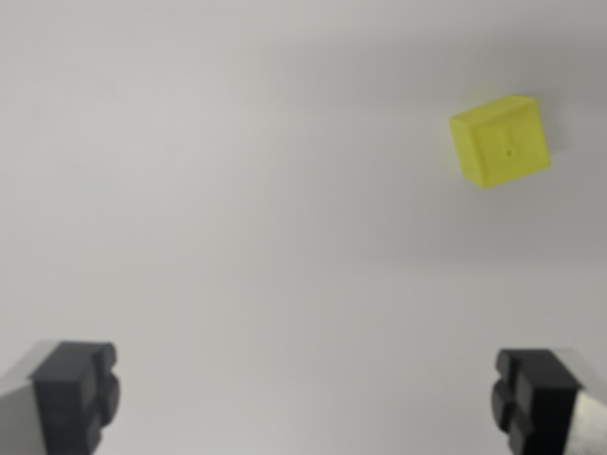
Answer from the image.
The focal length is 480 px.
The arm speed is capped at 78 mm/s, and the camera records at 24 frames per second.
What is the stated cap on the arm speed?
The arm speed is capped at 78 mm/s.
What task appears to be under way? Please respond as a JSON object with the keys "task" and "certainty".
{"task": "possibly approaching a block to pick it up", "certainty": "low"}
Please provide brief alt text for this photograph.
Yellow block on a plain pale surface
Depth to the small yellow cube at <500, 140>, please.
roughly 14.6 inches
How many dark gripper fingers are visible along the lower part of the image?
Two dark gripper fingers are visible.
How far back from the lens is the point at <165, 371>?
roughly 19.4 inches
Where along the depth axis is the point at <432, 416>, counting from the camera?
roughly 19.9 inches
